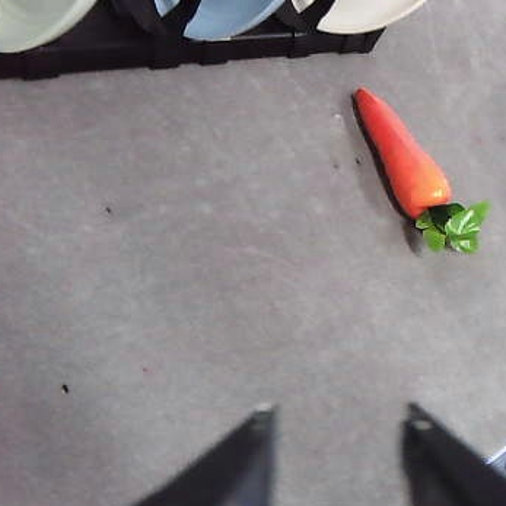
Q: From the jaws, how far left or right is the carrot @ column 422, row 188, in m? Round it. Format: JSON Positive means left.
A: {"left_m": -0.06}
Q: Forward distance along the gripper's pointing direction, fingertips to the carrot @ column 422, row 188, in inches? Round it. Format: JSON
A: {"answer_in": 16}
